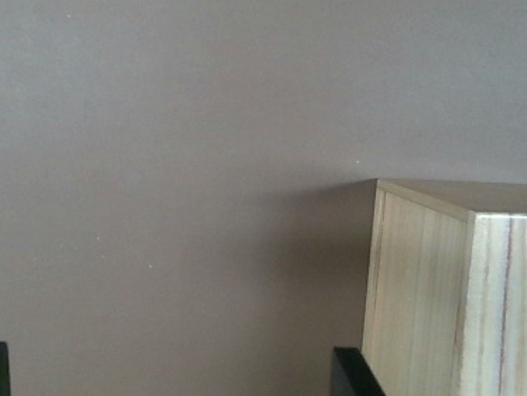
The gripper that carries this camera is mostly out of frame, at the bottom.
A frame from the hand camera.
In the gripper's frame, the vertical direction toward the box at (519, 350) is down.
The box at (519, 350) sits 0.366 m from the gripper's fingertips.
